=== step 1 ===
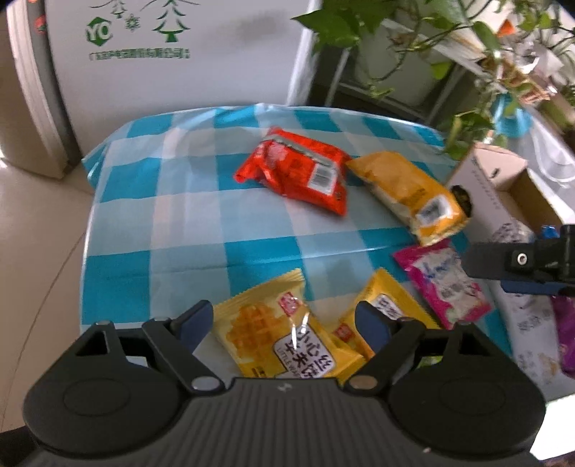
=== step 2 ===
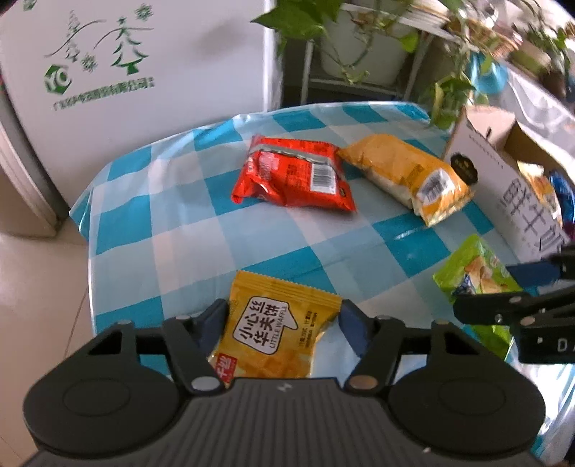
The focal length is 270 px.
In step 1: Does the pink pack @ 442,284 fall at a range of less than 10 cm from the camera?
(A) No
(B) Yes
(A) No

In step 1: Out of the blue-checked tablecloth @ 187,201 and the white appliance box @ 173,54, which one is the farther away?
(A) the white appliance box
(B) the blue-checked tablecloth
(A) the white appliance box

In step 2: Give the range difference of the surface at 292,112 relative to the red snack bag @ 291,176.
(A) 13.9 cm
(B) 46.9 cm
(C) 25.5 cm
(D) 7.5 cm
(A) 13.9 cm

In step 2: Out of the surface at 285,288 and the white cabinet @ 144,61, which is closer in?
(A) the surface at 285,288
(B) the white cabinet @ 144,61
(A) the surface at 285,288

